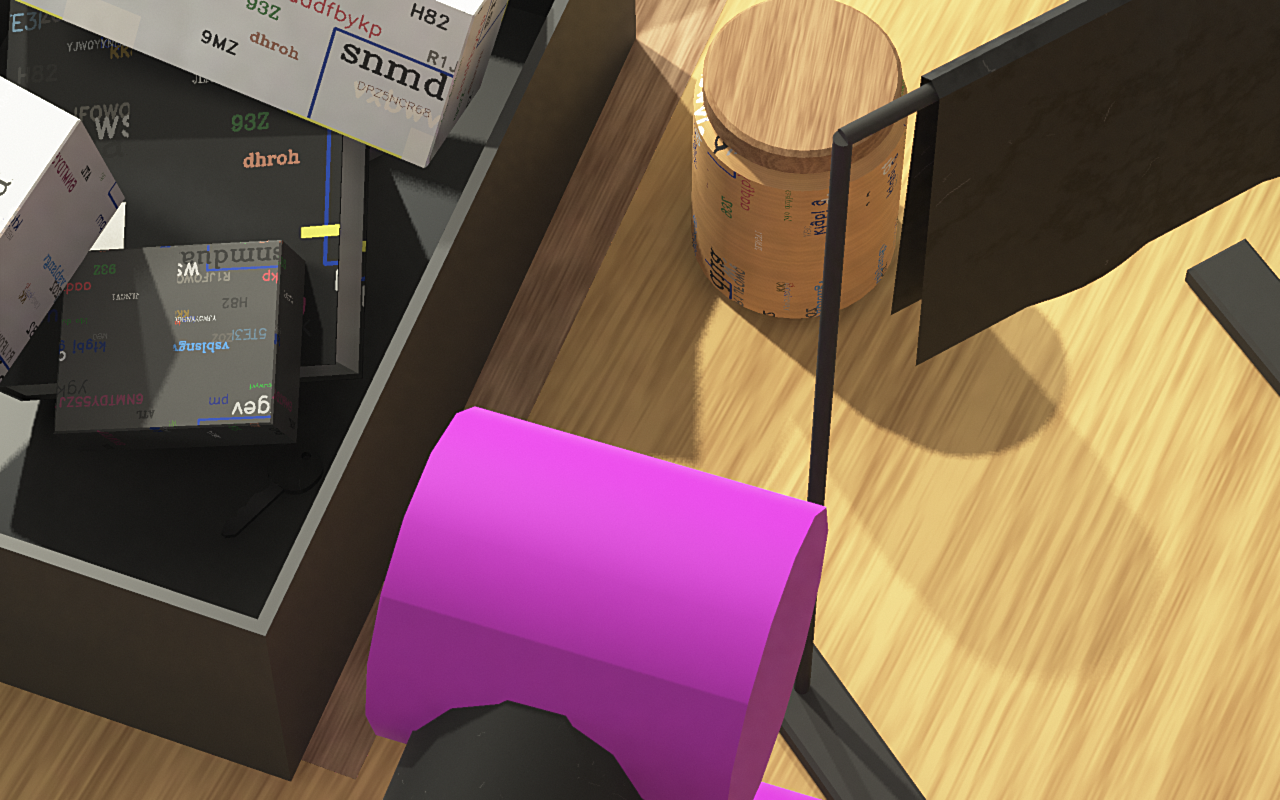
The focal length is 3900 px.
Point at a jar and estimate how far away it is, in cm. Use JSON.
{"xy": [783, 152], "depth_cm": 151.6}
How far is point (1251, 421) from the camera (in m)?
1.59
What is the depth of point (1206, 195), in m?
1.35
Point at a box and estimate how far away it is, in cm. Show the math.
Pixel: (181, 347)
Opposite edges: (59, 350), (300, 341)
Apparent span = sqrt((300 - 59)^2 + (350 - 341)^2) = 241 px
Actual span ≈ 9.3 cm
Depth = focal length * actual span / apparent span = 3900 * 9.3 / 241 = 150.5 cm
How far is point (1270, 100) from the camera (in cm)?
132.6
